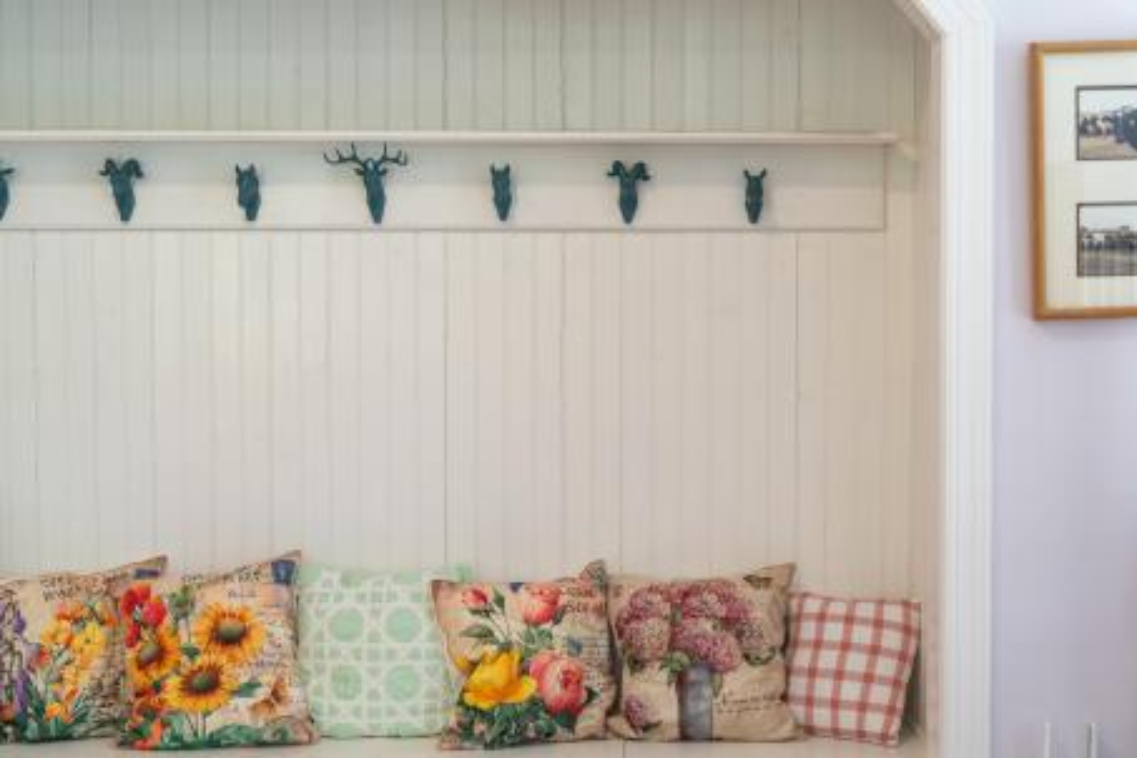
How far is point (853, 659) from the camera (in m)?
3.305
